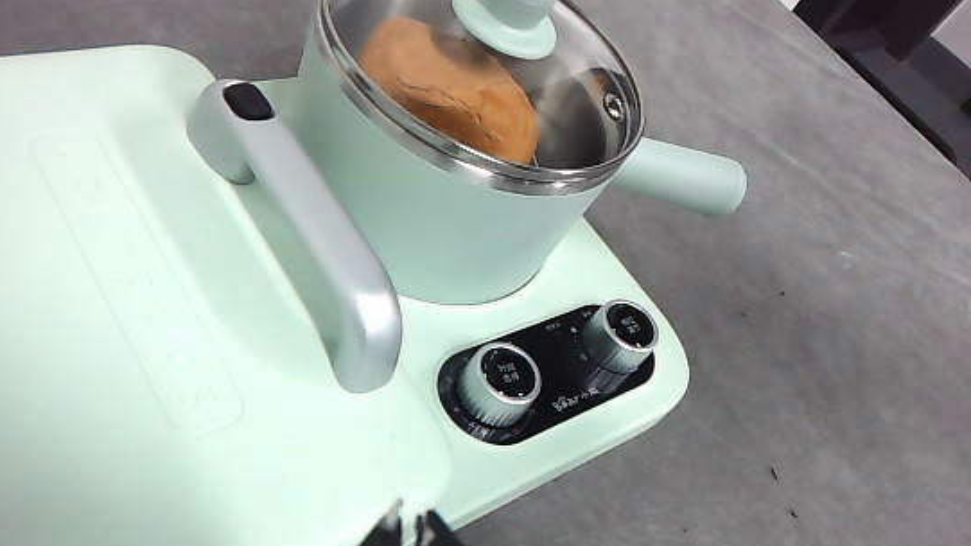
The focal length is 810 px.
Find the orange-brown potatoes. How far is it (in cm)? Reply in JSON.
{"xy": [451, 92], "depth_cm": 36.1}
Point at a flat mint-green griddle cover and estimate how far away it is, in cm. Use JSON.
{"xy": [58, 325], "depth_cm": 28.5}
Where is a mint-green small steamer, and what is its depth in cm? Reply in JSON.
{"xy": [433, 209], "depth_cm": 34.1}
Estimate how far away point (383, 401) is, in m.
0.306
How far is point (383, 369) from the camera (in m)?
0.300
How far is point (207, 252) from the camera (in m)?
0.320
